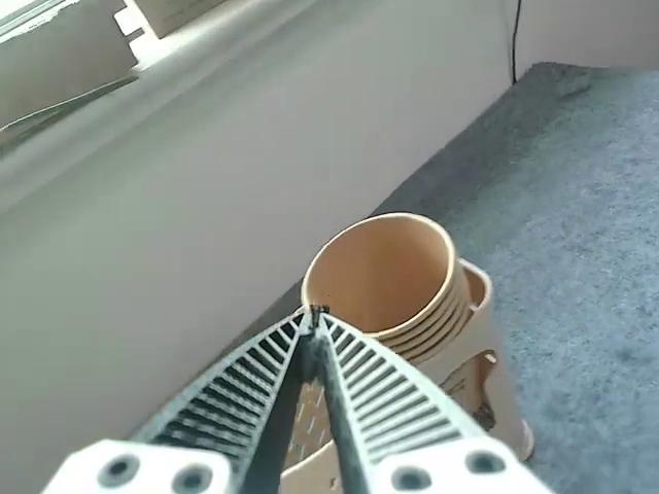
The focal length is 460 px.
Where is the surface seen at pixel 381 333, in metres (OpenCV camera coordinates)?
(0.022, 0.037, 0.196)

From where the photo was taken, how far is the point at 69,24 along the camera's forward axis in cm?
29.9

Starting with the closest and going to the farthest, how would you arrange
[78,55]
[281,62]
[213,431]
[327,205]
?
[213,431]
[78,55]
[281,62]
[327,205]

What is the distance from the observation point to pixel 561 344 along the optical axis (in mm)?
356

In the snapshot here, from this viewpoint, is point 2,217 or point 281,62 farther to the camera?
point 281,62

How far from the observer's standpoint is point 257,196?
0.48m

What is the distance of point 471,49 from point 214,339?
0.46 m

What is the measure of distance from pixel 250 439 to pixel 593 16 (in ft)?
2.62

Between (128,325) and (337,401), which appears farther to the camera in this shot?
(128,325)

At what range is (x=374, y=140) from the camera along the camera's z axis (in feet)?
1.77

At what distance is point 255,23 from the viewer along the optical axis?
37.6cm

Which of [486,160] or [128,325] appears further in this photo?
[486,160]

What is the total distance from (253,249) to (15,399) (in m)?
0.25

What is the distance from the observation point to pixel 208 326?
0.49 metres

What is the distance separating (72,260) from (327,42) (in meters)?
0.31

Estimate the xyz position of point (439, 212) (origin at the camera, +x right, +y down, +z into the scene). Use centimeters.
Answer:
(12.5, -3.8, 52.8)

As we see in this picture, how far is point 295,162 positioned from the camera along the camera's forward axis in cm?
48.8

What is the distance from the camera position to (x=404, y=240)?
0.816ft

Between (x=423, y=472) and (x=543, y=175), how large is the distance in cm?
49.3

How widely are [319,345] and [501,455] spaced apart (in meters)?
0.06

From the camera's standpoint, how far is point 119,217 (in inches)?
15.92

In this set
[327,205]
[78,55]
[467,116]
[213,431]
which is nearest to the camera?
[213,431]

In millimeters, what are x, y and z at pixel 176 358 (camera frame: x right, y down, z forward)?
(-157, 116, 479)
